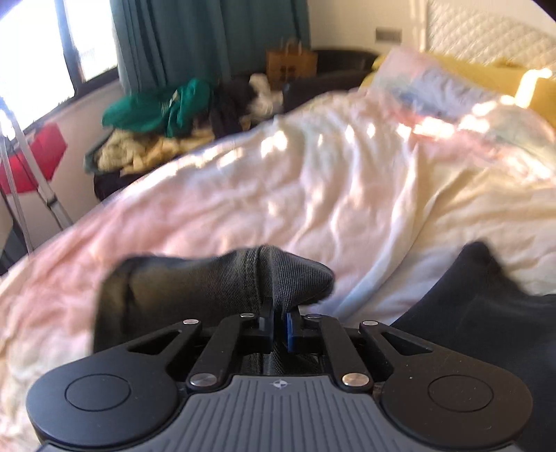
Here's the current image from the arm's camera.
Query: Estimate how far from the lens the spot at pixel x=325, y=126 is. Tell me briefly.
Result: Close to 45.8 cm.
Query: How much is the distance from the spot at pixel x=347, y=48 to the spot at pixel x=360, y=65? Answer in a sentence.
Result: My estimate is 26.9 cm.
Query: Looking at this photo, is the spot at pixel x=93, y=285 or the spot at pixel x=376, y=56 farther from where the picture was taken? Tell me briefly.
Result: Probably the spot at pixel x=376, y=56.
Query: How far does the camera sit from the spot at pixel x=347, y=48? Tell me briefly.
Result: Around 126.6 cm.
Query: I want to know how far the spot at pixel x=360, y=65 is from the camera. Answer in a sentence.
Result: The camera is 115.1 cm from the spot at pixel x=360, y=65.
